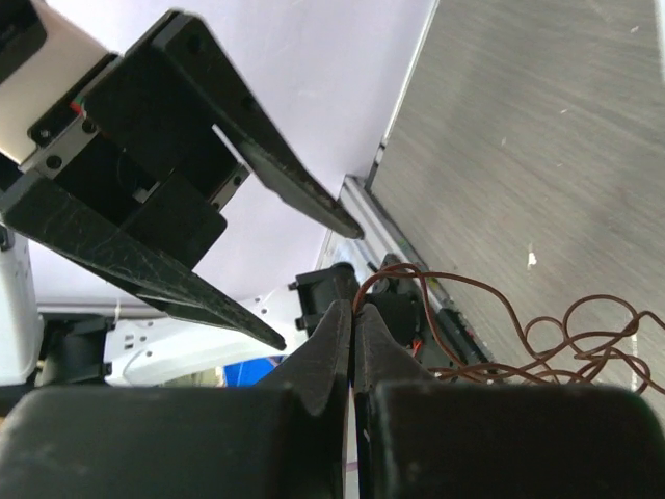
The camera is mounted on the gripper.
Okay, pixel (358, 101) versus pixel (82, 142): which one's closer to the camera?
pixel (82, 142)
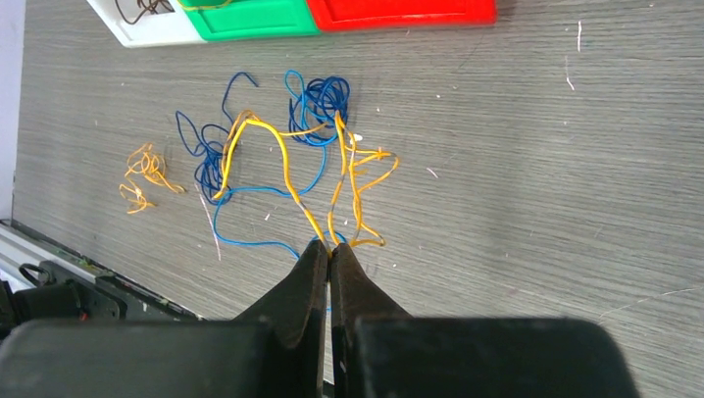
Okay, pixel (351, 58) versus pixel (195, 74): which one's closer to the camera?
pixel (351, 58)
